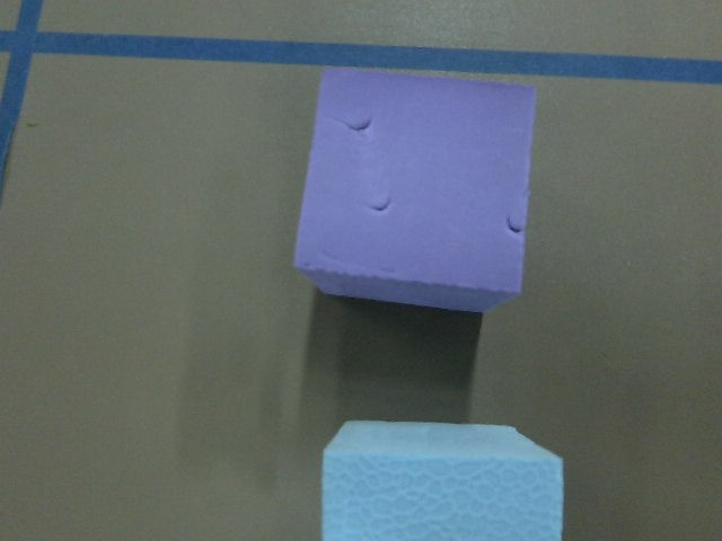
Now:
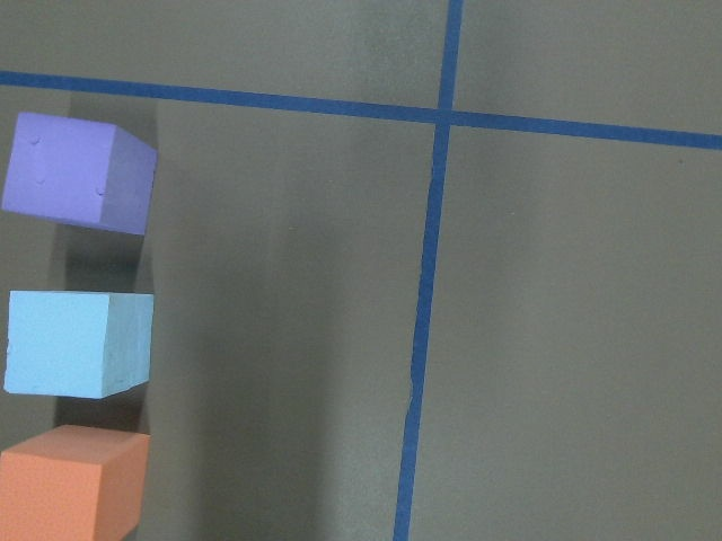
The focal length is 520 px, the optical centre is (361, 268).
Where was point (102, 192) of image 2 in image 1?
[520, 225]
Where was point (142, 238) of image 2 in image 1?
[480, 318]
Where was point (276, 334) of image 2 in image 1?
out of view
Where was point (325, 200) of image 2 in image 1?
out of view
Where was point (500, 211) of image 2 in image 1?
out of view
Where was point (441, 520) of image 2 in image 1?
out of view
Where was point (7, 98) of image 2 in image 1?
[220, 83]
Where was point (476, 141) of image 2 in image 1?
out of view
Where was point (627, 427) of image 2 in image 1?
out of view
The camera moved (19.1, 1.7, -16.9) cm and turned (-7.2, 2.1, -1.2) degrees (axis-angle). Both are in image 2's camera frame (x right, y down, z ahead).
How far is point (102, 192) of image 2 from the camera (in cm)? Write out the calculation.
Same point in image 1: (520, 225)
Lens distortion: small
With the camera's turn undone = (520, 225) rotated by (7.2, -2.1, 1.2) degrees = (504, 162)
Shift in x = 504 - 102 = 402 px
Pixels from centre = 504 - 361 = 143 px
Depth = (focal length * move right - pixels from centre * move ahead) / shift = (520 * 19.1 - 143 * (-16.9)) / 402 = (9932 - (-2416.7)) / 402 = 12348.7 / 402 = 30.7 cm
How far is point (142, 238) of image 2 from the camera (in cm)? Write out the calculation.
Same point in image 1: (480, 318)
Lens distortion: small
With the camera's turn undone = (480, 318) rotated by (7.2, -2.1, 1.2) degrees = (459, 255)
Shift in x = 459 - 142 = 317 px
Pixels from centre = 459 - 361 = 98 px
Depth = (focal length * move right - pixels from centre * move ahead) / shift = (520 * 19.1 - 98 * (-16.9)) / 317 = (9932 - (-1656.2)) / 317 = 11588.2 / 317 = 36.6 cm
